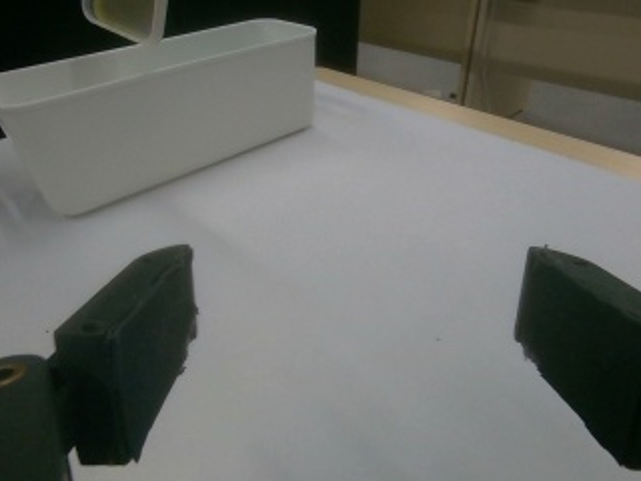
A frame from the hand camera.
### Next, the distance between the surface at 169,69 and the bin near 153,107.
roughly 3.1 centimeters

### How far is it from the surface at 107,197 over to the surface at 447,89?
roughly 193.8 centimeters

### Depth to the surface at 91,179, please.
roughly 32.2 centimeters

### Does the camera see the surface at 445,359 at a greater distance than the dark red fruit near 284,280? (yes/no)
not in view

